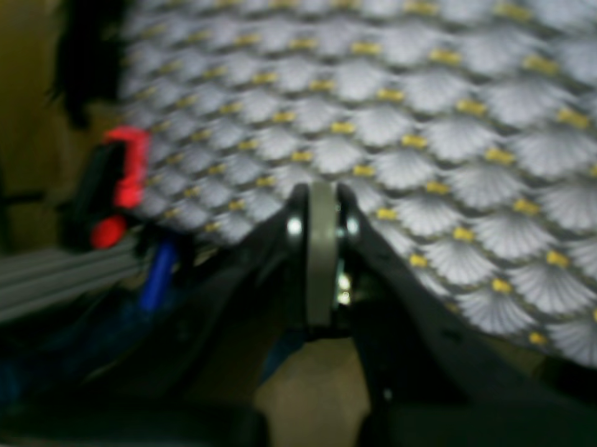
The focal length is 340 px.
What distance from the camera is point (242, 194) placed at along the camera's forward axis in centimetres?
21.9

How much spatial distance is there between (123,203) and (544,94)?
10.60 inches

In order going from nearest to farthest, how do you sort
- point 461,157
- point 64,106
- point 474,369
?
point 474,369 → point 461,157 → point 64,106

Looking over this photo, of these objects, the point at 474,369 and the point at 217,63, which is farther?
the point at 217,63

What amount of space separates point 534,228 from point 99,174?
0.850 feet

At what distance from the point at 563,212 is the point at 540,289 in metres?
0.036

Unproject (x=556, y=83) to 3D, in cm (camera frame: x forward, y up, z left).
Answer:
(13.5, 5.9, -10.8)

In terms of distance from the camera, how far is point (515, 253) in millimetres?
151

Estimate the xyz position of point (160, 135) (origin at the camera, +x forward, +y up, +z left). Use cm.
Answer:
(24.4, 6.2, 9.7)

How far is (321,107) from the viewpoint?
186 mm

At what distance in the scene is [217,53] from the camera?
21.4cm

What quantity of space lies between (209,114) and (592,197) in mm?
210

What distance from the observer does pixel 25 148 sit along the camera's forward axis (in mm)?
1520

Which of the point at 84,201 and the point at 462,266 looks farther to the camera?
the point at 84,201

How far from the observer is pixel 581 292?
0.459 ft

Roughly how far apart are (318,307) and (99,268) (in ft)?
1.714

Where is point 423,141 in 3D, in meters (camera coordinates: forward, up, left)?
(0.163, 0.040, -0.061)

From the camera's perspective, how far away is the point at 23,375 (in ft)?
1.706

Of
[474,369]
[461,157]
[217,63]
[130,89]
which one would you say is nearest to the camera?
[474,369]

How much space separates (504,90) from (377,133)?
0.059 meters

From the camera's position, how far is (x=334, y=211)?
3.93 inches

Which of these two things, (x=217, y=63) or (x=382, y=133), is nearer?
(x=382, y=133)

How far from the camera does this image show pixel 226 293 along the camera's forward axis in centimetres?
7.2
